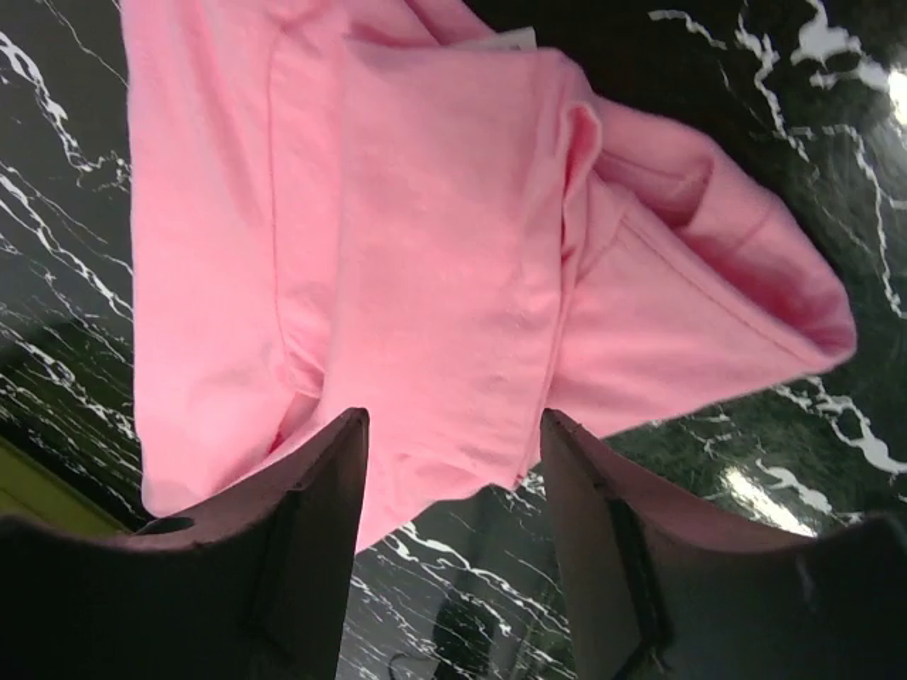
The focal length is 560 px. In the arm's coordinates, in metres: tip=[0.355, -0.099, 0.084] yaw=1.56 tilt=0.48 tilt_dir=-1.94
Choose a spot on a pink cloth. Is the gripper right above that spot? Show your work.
Pink cloth: pixel (394, 223)
Where the gripper would land: (528, 301)
Offset right in the image ≈ -0.051 m
Offset up in the image ≈ 0.018 m
Image right, in the arm's axes = (cos(yaw), sin(yaw)) = (cos(1.56), sin(1.56)) = (0.011, 1.000)
Image up, in the arm's axes = (-sin(yaw), cos(yaw)) = (-1.000, 0.011)
Move = offset right × image right + offset up × image up = -0.051 × (0.011, 1.000) + 0.018 × (-1.000, 0.011) = (-0.019, -0.051) m
New position = tip + move = (0.355, -0.099) + (-0.019, -0.051) = (0.336, -0.150) m
Length of the move = √((-0.019)² + (-0.051)²) = 0.054 m
Lined up (within 0.02 m)? 0.054 ≥ 0.02, so no
